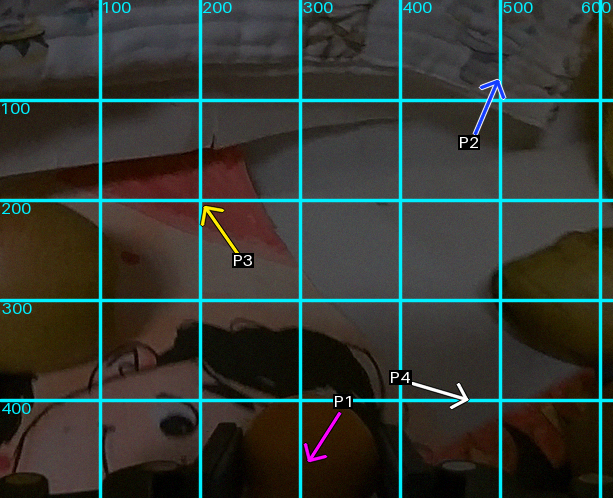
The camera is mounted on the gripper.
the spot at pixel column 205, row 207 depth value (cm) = 25.2
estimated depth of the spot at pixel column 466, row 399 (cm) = 20.3
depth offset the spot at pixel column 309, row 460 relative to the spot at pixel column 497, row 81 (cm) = -14.5
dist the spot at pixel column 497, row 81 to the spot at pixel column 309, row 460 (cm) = 21.3
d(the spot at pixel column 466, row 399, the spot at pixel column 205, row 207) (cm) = 12.6
